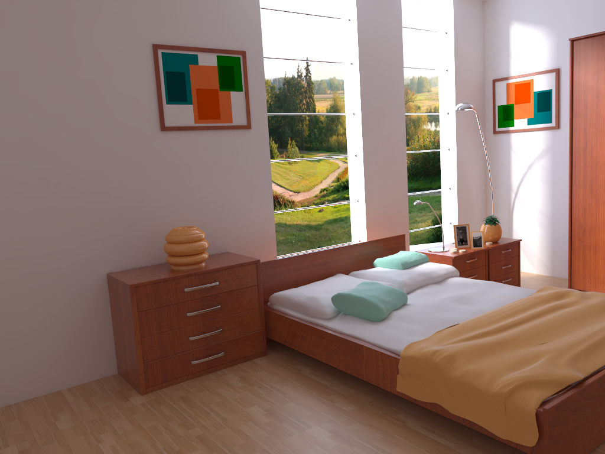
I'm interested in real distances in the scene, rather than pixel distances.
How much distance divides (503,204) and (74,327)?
157 inches

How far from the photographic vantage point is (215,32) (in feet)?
11.1

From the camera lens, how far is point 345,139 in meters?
6.53

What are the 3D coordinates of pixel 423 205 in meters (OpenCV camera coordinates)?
(1.61, -0.29, 6.96)

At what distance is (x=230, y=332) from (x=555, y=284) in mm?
2978

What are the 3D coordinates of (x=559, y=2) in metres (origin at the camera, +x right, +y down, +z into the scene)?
(2.18, -1.91, 4.45)

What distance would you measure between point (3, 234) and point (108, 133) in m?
0.79

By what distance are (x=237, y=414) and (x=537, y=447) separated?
1.36 metres

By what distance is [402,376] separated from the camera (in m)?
2.42

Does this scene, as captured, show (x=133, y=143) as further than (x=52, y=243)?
Yes

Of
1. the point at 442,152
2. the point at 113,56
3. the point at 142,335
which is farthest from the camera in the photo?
the point at 442,152

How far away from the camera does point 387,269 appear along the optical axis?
3757mm

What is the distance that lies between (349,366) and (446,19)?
139 inches

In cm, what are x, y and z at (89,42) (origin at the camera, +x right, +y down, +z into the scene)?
(-120, -104, 294)

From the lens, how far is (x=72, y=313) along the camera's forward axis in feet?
9.83

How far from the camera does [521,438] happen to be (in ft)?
6.35

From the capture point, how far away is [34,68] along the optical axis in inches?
110

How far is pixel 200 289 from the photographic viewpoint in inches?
119

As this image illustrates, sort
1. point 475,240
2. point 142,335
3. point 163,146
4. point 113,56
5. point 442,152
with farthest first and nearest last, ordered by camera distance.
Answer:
point 442,152
point 475,240
point 163,146
point 113,56
point 142,335

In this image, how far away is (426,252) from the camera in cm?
410

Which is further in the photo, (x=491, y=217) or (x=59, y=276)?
(x=491, y=217)

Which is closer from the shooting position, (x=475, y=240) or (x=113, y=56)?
(x=113, y=56)

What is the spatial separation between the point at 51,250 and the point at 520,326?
253 cm
